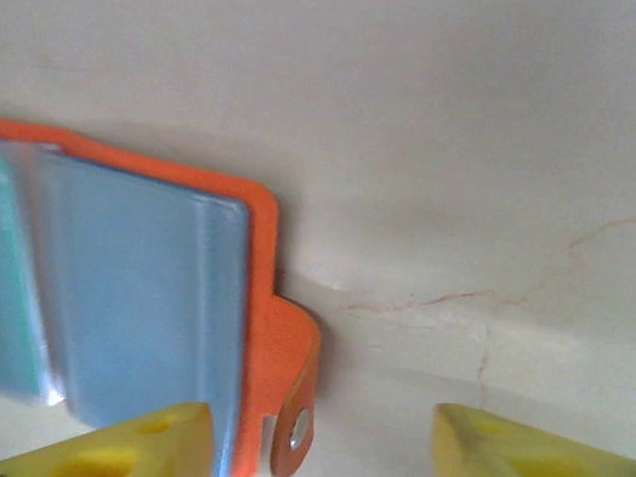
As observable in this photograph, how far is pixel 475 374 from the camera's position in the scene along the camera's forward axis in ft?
0.390

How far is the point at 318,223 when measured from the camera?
0.120m

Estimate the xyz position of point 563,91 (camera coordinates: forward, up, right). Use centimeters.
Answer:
(9.2, 2.8, 4.7)

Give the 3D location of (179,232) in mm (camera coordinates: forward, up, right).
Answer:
(125, 2, -36)

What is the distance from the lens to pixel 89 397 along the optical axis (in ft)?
0.527

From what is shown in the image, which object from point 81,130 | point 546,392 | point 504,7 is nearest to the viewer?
point 504,7

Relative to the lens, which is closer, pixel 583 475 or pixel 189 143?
pixel 583 475

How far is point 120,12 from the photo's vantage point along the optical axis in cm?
11.8

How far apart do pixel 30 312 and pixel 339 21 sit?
0.136 metres

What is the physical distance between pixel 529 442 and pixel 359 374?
0.062 m

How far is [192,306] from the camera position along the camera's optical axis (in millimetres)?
133

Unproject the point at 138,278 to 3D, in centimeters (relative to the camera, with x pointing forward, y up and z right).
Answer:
(13.6, -1.1, -5.1)

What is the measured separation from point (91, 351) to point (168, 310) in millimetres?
37

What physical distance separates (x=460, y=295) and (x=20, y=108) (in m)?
0.135

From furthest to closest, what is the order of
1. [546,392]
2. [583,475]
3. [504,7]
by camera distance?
[546,392] → [504,7] → [583,475]

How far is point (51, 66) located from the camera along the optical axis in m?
0.131

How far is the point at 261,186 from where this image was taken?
0.392ft

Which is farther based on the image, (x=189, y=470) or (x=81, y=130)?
(x=81, y=130)

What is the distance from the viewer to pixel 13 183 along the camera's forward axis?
142mm

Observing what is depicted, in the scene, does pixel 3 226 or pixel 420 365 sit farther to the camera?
pixel 3 226

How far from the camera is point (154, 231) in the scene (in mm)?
128

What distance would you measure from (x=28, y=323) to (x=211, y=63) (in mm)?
112

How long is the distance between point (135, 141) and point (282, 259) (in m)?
0.051
